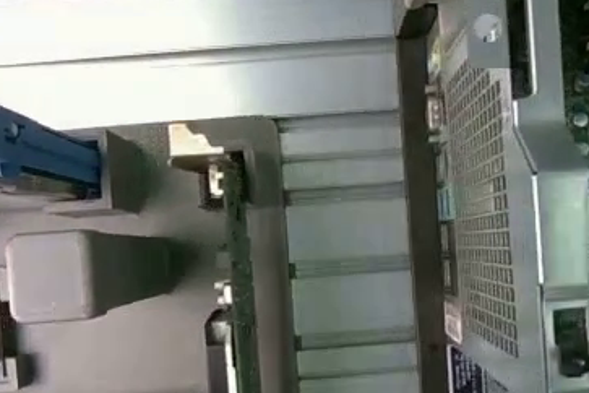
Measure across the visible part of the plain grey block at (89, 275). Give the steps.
Actual size ≈ 2.7 cm
Edge pixels: (86, 231), (93, 317)
Size in pixels = √((93 − 86)² + (317 − 231)²) = 86 px
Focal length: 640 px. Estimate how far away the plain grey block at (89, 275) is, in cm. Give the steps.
Distance = focal length × actual size ÷ size in pixels = 640 × 2.7 ÷ 86 = 20.1 cm
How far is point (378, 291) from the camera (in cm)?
34.6
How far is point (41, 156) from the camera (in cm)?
24.2
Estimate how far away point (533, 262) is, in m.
0.184
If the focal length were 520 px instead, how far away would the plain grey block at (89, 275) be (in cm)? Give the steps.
Distance = focal length × actual size ÷ size in pixels = 520 × 2.7 ÷ 86 = 16.3 cm
